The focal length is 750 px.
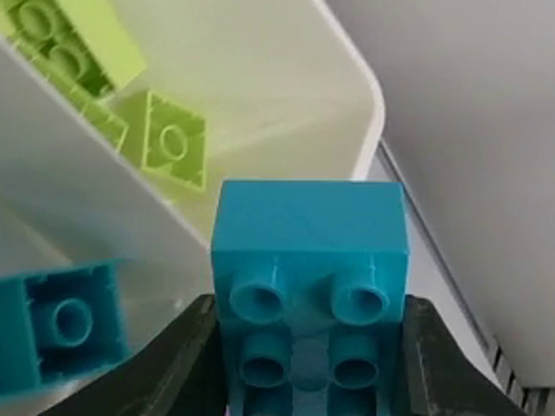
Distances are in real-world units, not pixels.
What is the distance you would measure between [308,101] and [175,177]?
57mm

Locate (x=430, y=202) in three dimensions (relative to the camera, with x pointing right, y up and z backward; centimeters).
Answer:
(11.2, 0.4, -54.2)

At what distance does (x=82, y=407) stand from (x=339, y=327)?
48 millimetres

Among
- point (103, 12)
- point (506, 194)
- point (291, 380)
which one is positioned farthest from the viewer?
point (506, 194)

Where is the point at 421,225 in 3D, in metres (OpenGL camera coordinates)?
(0.095, -0.011, -0.487)

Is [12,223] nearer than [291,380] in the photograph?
No

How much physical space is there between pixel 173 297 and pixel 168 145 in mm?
66

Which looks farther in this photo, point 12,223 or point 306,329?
point 12,223

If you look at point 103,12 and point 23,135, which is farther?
point 103,12

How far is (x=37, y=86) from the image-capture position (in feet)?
0.630

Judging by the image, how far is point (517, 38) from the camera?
43.9 centimetres

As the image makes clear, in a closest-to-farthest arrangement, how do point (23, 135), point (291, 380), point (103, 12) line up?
point (291, 380) → point (23, 135) → point (103, 12)

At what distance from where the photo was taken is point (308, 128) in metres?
0.283

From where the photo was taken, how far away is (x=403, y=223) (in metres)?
0.123

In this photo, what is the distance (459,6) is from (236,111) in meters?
0.209

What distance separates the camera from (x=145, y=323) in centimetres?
25.7

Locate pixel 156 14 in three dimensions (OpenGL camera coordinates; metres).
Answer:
(-0.043, 0.069, -0.271)

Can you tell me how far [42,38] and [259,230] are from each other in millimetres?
151

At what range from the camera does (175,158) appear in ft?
0.916

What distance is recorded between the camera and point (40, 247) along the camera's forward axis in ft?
0.822

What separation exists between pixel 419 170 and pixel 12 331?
37.6 cm

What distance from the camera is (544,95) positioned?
0.454 metres

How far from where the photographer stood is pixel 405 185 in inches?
20.17
